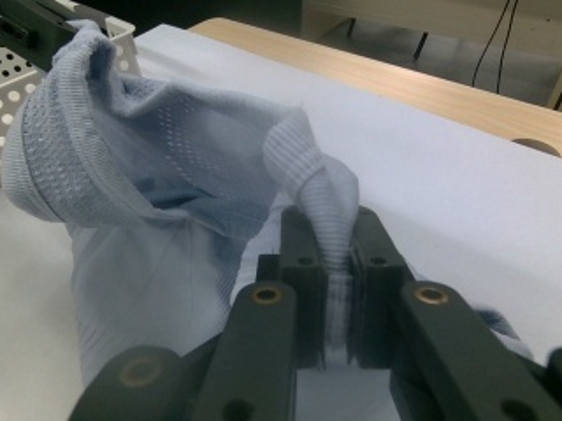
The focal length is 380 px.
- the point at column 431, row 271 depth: 25.5 centimeters.
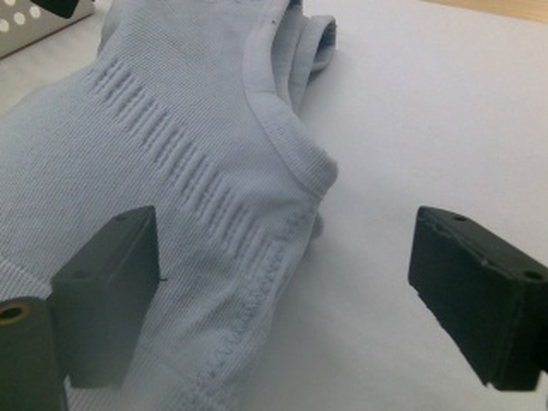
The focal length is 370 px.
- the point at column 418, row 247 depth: 9.7 centimeters.
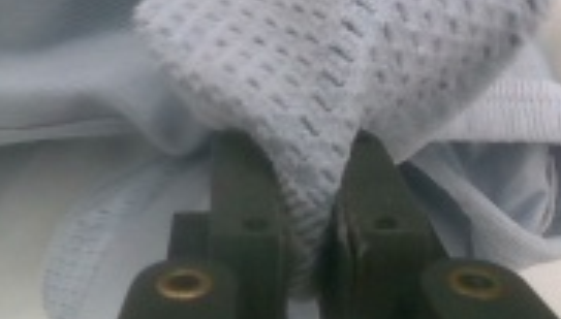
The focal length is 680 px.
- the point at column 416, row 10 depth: 10.3 centimeters.
